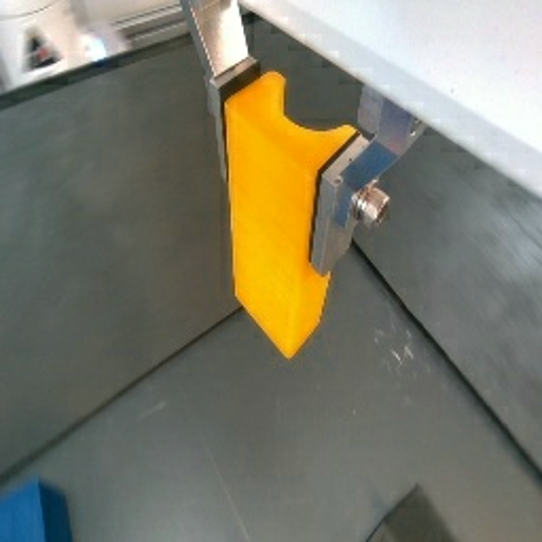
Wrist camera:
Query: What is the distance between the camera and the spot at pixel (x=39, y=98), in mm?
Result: The range from the camera to the spot at pixel (x=39, y=98) is 268 mm.
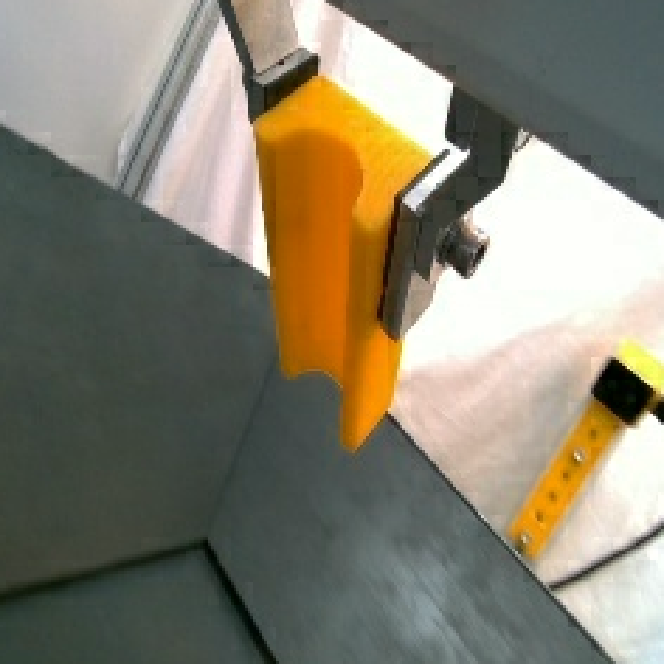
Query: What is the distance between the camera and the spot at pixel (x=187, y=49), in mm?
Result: The range from the camera to the spot at pixel (x=187, y=49) is 755 mm.
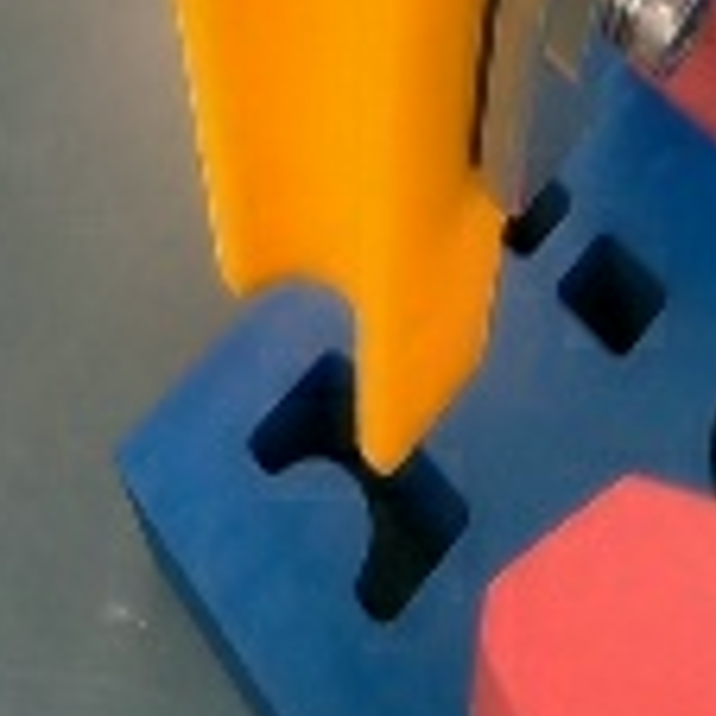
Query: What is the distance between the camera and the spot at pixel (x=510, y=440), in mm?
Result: The range from the camera to the spot at pixel (x=510, y=440) is 251 mm.
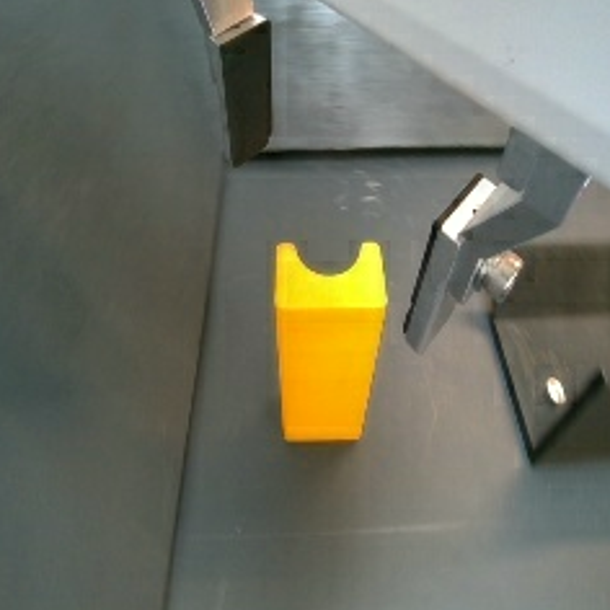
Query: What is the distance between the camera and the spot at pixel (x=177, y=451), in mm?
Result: The range from the camera to the spot at pixel (x=177, y=451) is 232 mm.
